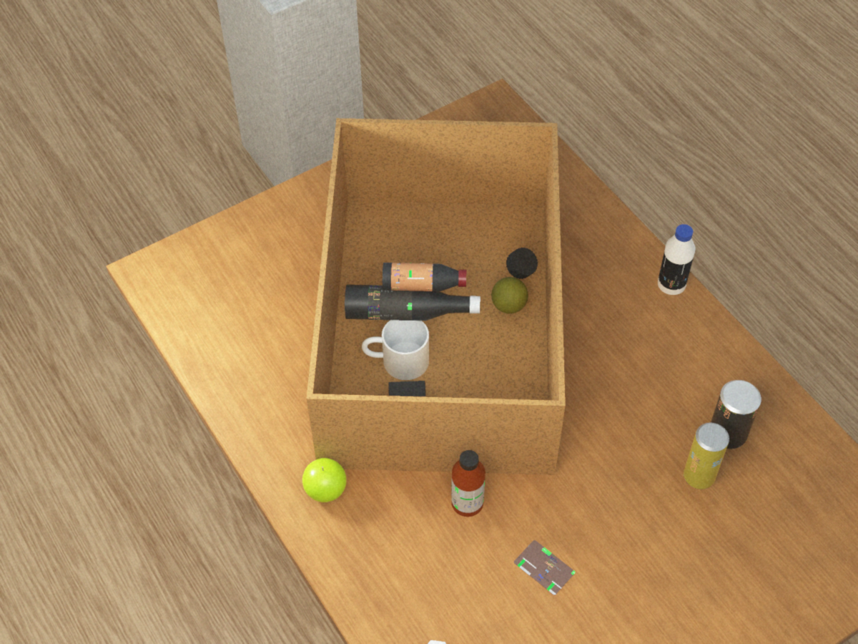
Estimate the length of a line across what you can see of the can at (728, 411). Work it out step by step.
True size ≈ 6.4 cm
Endpoints: (715, 407), (753, 420)
Size in the image = √((753 - 715)² + (420 - 407)²) = 40 px
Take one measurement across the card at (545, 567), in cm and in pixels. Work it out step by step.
True size ≈ 8.4 cm
Endpoints: (523, 550), (564, 583)
Size in the image = √((564 - 523)² + (583 - 550)²) = 53 px
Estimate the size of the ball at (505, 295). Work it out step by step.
True size ≈ 6.5 cm
Endpoints: (491, 295), (528, 295)
Size in the image = 528 - 491 = 37 px
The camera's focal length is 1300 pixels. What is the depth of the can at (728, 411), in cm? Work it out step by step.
Depth = focal length · true size / size in the image = 1300 · 6.4 / 40 = 208.0 cm
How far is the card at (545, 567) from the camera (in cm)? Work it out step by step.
Depth = focal length · true size / size in the image = 1300 · 8.4 / 53 = 206.0 cm
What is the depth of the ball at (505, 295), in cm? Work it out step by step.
Depth = focal length · true size / size in the image = 1300 · 6.5 / 37 = 228.4 cm
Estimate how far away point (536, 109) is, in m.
3.845
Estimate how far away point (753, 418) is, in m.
2.146
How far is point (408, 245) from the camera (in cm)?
246.6
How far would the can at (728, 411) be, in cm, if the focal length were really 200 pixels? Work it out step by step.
Depth = focal length · true size / size in the image = 200 · 6.4 / 40 = 32.0 cm
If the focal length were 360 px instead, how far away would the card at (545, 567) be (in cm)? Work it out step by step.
Depth = focal length · true size / size in the image = 360 · 8.4 / 53 = 57.1 cm
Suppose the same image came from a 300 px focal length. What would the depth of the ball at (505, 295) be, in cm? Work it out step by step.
Depth = focal length · true size / size in the image = 300 · 6.5 / 37 = 52.7 cm
